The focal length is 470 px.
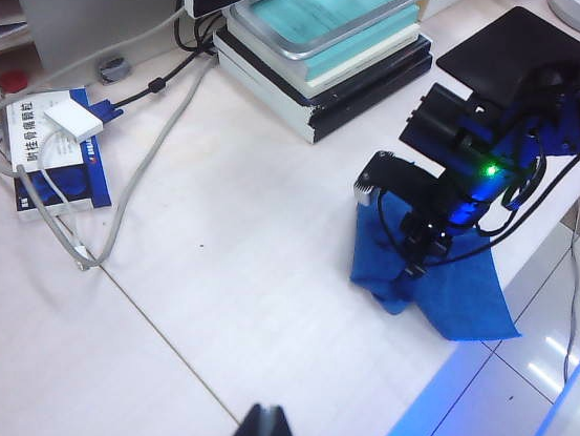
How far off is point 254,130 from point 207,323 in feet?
0.971

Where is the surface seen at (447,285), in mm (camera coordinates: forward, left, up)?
(553, -185, -79)

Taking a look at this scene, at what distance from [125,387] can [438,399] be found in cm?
103.2

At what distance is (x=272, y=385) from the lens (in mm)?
491

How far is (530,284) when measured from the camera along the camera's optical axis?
4.970 feet

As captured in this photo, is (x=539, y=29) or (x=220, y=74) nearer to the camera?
(x=220, y=74)

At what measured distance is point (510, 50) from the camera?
881 mm

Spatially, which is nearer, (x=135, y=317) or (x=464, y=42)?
(x=135, y=317)

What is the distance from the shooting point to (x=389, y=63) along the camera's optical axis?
737 millimetres

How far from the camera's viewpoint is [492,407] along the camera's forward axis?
1.277m

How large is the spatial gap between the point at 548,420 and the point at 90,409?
1.578ft

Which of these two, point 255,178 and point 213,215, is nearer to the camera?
point 213,215

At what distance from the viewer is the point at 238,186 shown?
63.1 centimetres

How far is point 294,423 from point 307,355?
7.0cm

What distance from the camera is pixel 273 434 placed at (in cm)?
9.6

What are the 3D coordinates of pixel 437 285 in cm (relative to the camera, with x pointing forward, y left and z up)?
(55.4, -17.4, -7.9)

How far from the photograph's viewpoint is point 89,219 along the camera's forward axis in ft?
1.895

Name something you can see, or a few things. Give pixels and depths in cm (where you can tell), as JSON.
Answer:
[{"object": "grey cable", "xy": [126, 193]}, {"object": "small box", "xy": [52, 156], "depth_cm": 59.4}]
